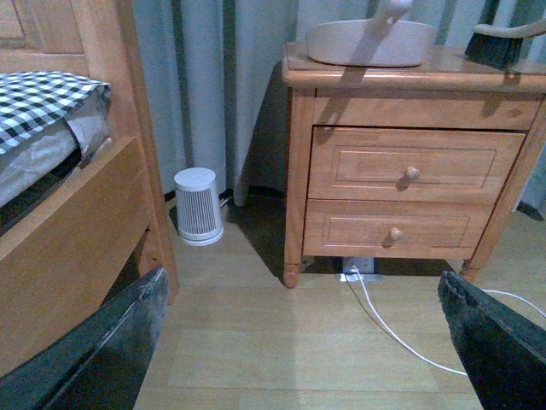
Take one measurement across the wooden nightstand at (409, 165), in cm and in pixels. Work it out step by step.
Actual span ≈ 47.3 cm
Edges: (289, 165), (533, 165)
Span in pixels = 533 - 289 = 244 px
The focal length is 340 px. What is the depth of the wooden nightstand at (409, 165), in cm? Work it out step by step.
Distance = focal length × actual span / span in pixels = 340 × 47.3 / 244 = 65.9 cm
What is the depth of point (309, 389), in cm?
64.0
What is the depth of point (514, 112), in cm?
60.9
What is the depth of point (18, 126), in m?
0.36
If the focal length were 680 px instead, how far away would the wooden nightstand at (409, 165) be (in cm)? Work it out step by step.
Distance = focal length × actual span / span in pixels = 680 × 47.3 / 244 = 131.8 cm
